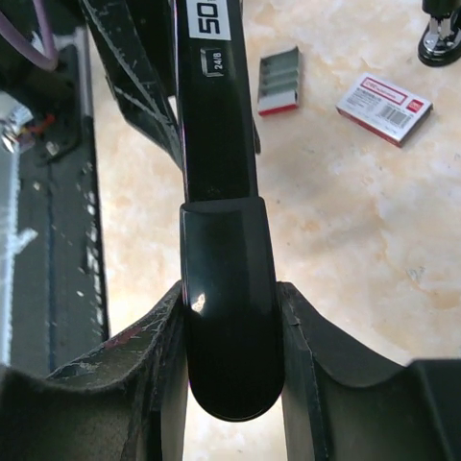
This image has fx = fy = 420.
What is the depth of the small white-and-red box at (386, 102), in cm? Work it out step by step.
Real span ≈ 4.3 cm
Edges: (370, 131), (396, 86)
Span in the image = √((396 - 370)² + (131 - 86)²) = 52 px
Distance from the camera = focal length · real span / span in the image = 420 · 4.3 / 52 = 34.7 cm
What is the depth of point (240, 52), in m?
0.15
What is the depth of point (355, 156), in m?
0.34
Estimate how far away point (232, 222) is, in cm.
12.8
